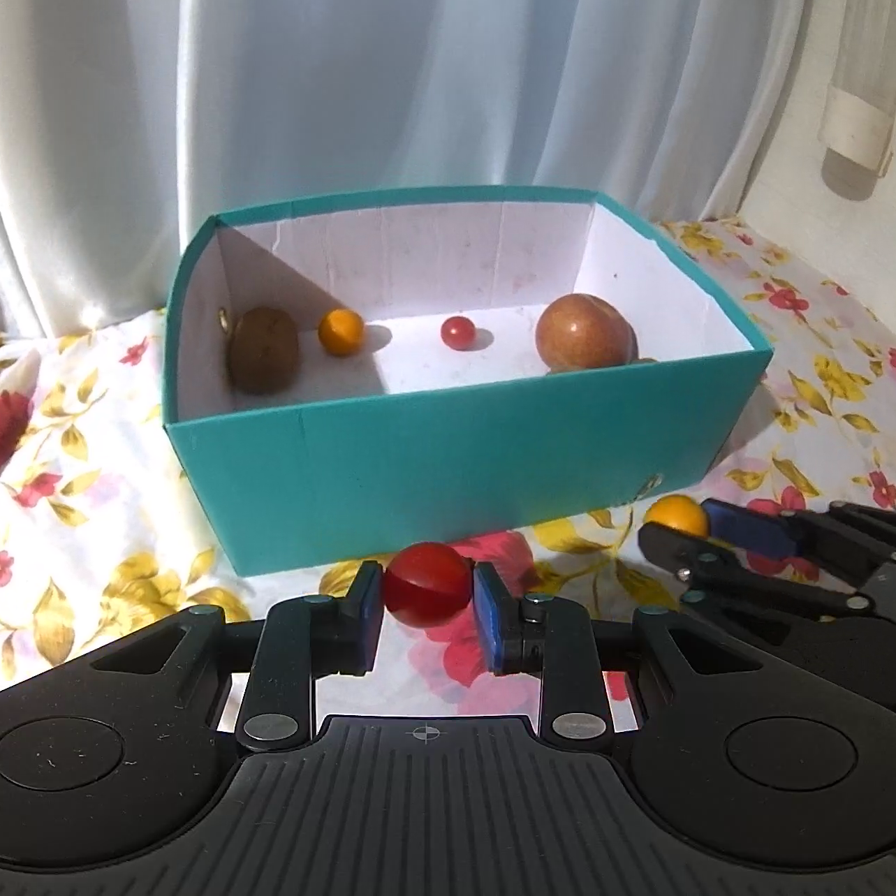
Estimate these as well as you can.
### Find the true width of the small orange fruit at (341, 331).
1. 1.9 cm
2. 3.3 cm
2

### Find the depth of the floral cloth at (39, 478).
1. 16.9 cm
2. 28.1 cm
2

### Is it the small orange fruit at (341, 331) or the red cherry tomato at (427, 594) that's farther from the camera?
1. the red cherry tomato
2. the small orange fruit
2

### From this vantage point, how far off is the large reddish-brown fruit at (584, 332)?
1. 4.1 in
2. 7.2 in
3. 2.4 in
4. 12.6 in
4

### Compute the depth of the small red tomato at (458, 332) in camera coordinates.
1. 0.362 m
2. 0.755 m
1

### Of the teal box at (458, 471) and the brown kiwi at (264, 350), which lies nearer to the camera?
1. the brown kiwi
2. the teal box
2

